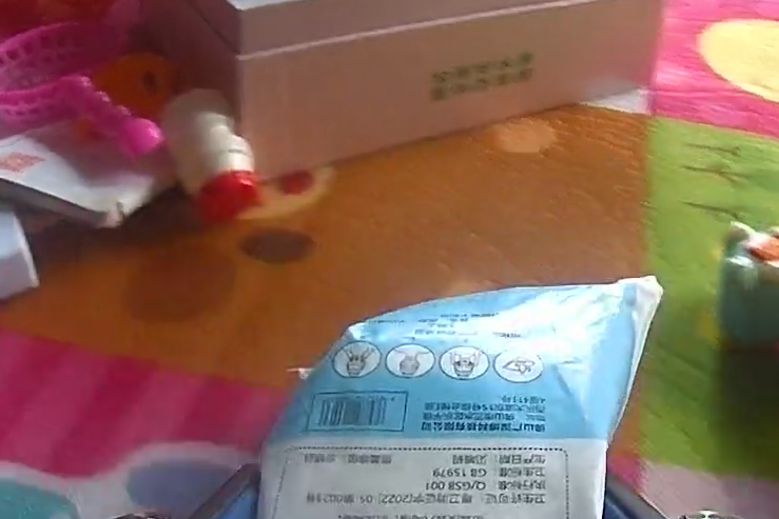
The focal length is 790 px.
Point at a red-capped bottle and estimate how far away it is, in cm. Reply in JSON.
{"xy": [211, 143], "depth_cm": 25.6}
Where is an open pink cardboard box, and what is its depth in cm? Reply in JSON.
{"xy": [453, 91], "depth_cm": 30.2}
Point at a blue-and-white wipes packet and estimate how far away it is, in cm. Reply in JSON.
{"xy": [443, 427], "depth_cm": 12.8}
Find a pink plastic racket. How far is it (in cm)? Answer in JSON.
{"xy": [42, 80], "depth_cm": 32.1}
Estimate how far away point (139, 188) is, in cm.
25.2
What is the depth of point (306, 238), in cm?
26.1
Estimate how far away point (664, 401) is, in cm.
20.7
